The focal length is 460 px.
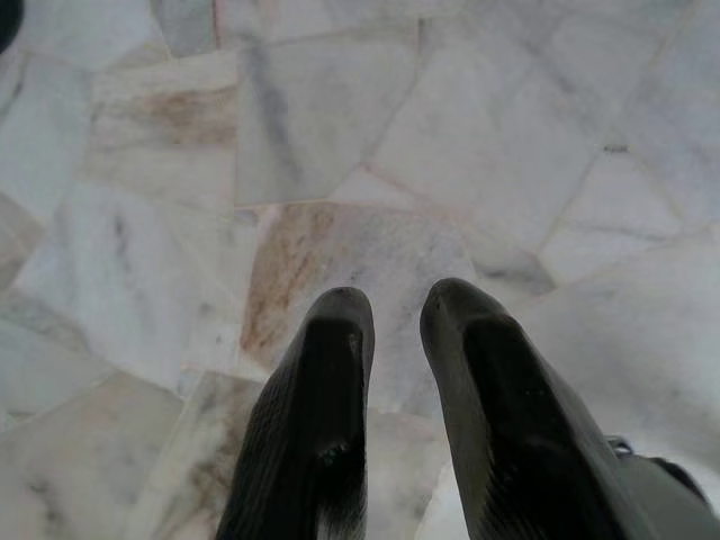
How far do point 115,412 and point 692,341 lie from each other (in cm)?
97.6

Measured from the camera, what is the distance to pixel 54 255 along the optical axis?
91.4 centimetres

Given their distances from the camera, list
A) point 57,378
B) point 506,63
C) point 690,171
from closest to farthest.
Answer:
point 690,171 → point 506,63 → point 57,378

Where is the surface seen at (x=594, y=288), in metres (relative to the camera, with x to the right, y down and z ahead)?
(0.347, 0.027, 0.690)

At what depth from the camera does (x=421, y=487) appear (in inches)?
27.36

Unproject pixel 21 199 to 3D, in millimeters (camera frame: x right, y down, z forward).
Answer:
(-718, -149, 944)

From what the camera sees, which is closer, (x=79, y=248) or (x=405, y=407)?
(x=405, y=407)

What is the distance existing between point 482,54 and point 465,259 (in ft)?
1.201

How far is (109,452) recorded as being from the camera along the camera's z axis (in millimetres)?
846

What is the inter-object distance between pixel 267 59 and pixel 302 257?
402mm

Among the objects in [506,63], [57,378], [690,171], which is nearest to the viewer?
[690,171]

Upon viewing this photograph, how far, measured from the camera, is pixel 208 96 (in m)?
0.890

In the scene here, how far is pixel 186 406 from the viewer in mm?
818

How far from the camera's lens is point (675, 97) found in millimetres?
709

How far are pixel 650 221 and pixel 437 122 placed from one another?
14.60 inches

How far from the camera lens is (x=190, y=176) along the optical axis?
2.873 ft

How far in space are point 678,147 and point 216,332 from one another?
32.07 inches

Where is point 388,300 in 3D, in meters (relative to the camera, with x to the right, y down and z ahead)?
(0.038, 0.050, 0.754)

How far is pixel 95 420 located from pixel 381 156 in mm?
729

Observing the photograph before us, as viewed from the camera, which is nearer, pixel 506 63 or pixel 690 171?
pixel 690 171

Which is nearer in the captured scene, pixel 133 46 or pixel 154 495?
pixel 154 495

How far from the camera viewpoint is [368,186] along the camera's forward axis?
0.794m

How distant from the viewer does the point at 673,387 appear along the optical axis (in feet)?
2.131
